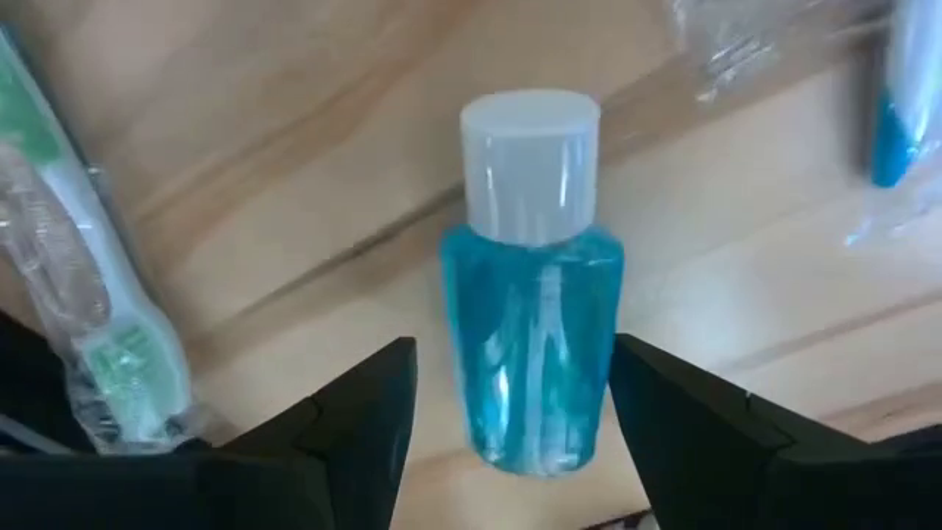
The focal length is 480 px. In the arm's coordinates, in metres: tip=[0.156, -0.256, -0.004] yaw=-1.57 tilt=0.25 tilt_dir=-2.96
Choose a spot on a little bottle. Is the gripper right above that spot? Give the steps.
Little bottle: pixel (533, 287)
Going straight down, the gripper lands at: (518, 352)
Gap right in the image ≈ 0.001 m
Gap up in the image ≈ 0.026 m
Image right, in the arm's axes = (cos(yaw), sin(yaw)) = (cos(-1.57), sin(-1.57)) = (0.001, -1.000)
Image up, in the arm's axes = (-sin(yaw), cos(yaw)) = (1.000, 0.001)
Move = gap right · image right + gap up · image up = 0.001 · (0.001, -1.000) + 0.026 · (1.000, 0.001) = (0.026, -0.001) m
New position = tip + move = (0.156, -0.256) + (0.026, -0.001) = (0.182, -0.257) m
Distance to move = √(0.026² + (-0.001)²) = 0.026 m
Lined up (within 0.02 m)? 0.026 ≥ 0.02, so no
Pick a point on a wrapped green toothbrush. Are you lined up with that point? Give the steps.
Wrapped green toothbrush: pixel (103, 331)
Going straight down, the gripper lands at: (518, 352)
Gap right in the image ≈ -0.094 m
Gap up in the image ≈ 0.005 m
Image right, in the arm's axes = (cos(yaw), sin(yaw)) = (cos(-1.57), sin(-1.57)) = (0.001, -1.000)
Image up, in the arm's axes = (-sin(yaw), cos(yaw)) = (1.000, 0.001)
Move = gap right · image right + gap up · image up = -0.094 · (0.001, -1.000) + 0.005 · (1.000, 0.001) = (0.005, 0.094) m
New position = tip + move = (0.156, -0.256) + (0.005, 0.094) = (0.161, -0.162) m
Distance to move = √(0.005² + 0.094²) = 0.094 m
Lined up (within 0.02 m)? 0.094 ≥ 0.02, so no
